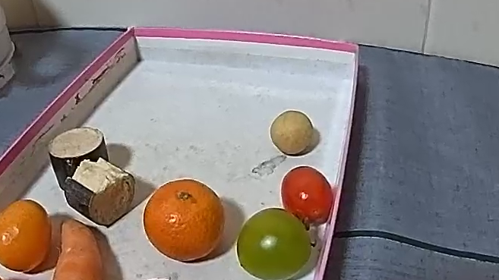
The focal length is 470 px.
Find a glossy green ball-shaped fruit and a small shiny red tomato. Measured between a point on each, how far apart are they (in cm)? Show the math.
Glossy green ball-shaped fruit: at (274, 242), depth ≈ 19.8 cm
Small shiny red tomato: at (304, 187), depth ≈ 22.8 cm
Gap in the image plane ≈ 3.0 cm
Depth gap = 22.8 - 19.8 = 3.0 cm
Distance = √(gap in the image plane² + depth gap²) = √(3.0² + 3.0²) = 4.2 cm
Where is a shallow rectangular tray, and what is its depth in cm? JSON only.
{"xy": [181, 105], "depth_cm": 33.1}
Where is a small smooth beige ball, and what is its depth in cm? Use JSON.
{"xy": [291, 133], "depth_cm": 26.7}
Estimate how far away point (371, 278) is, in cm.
20.8
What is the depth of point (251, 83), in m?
0.343
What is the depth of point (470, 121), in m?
0.287
